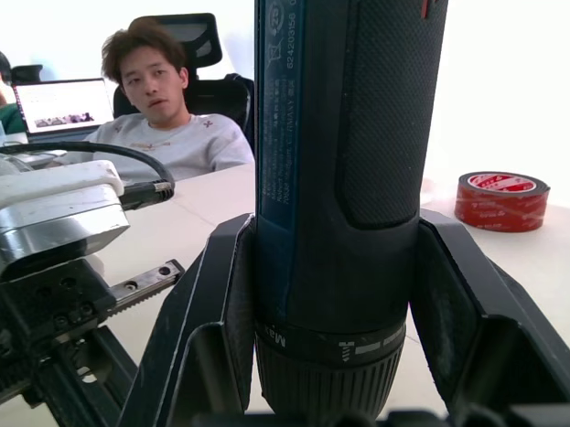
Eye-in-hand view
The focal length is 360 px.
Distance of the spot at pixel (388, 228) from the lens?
7.0 centimeters

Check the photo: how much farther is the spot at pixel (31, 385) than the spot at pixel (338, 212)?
6.9 centimeters

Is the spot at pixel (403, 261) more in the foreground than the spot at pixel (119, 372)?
yes

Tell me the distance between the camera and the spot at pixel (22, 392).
14.3 centimeters

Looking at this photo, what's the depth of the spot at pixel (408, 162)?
6.8 centimeters

